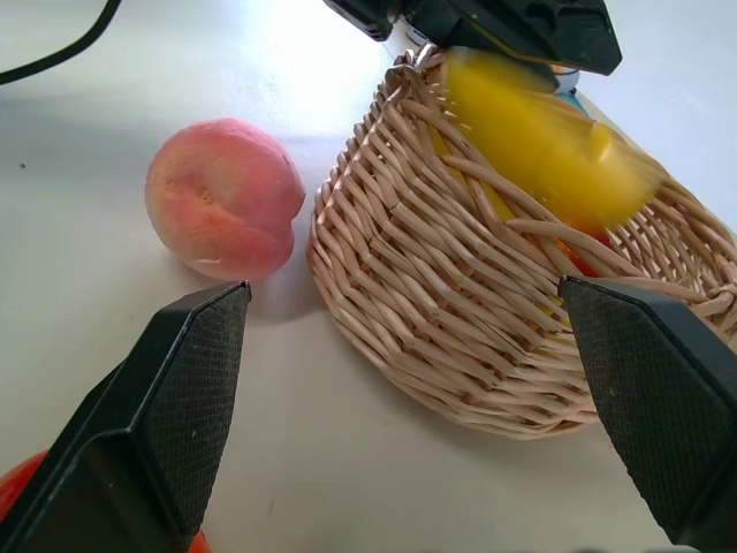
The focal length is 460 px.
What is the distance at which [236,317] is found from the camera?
9.3cm

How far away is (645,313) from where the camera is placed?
72 millimetres

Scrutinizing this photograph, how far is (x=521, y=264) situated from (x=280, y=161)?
0.336ft

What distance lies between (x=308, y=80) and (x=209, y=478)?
36.4 cm

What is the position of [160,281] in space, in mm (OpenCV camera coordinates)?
(-89, 3, 199)

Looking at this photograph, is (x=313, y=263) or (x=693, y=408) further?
(x=313, y=263)

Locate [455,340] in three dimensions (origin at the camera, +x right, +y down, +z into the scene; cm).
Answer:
(3.5, 2.4, 17.1)

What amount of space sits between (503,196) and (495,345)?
5.4cm

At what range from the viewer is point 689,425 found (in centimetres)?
6.3

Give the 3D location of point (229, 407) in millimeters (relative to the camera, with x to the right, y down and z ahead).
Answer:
(-26, 26, 89)

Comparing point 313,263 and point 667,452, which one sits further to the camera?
point 313,263

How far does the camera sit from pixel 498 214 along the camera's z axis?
0.477 feet

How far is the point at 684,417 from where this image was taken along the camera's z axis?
0.064 meters

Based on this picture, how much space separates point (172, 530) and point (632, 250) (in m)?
0.289

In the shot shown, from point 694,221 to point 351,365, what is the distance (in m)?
0.202

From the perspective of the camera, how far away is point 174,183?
7.06 inches

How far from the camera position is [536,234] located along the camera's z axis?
14.4cm

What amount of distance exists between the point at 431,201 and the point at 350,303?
0.194 ft

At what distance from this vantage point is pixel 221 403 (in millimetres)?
83

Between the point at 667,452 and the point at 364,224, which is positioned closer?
the point at 667,452

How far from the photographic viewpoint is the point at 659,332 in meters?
0.069
